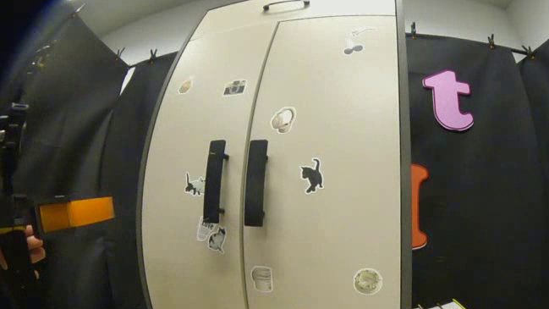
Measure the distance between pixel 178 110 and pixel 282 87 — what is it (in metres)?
0.252

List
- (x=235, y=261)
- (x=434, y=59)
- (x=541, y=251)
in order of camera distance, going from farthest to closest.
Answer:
(x=434, y=59)
(x=541, y=251)
(x=235, y=261)

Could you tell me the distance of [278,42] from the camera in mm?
541

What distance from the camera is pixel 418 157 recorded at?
0.869 metres

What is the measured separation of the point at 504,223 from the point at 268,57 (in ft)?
3.225

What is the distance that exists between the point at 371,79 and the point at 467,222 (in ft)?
2.351

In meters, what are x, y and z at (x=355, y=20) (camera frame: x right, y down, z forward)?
(0.140, -0.331, 0.502)

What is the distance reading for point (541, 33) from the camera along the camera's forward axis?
3.243 feet

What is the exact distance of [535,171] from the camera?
0.685 meters

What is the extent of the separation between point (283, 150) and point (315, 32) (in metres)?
0.297

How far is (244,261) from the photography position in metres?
0.422

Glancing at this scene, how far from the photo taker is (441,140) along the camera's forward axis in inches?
33.76

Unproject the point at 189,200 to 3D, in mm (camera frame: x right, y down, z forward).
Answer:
(-169, 90, 501)

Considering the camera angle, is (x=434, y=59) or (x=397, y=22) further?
(x=434, y=59)

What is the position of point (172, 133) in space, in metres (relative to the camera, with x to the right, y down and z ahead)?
(-0.230, -0.057, 0.571)

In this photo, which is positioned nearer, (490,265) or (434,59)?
(490,265)

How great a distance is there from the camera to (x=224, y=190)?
0.473 metres

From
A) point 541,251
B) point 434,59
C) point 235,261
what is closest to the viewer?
point 235,261

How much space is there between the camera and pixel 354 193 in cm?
38.8

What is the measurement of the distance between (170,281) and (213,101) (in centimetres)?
41.5

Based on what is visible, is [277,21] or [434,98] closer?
[277,21]

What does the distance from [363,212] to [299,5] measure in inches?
22.44

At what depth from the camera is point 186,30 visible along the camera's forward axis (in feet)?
6.352
